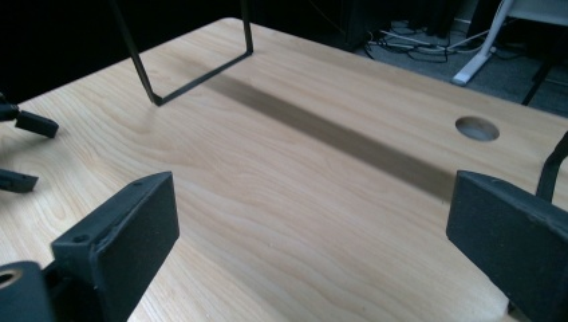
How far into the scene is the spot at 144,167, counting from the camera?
326 mm
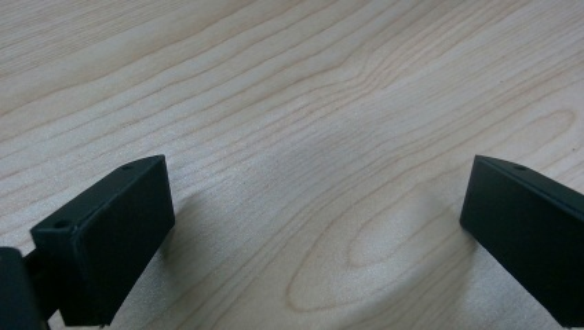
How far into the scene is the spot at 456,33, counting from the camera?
89 mm
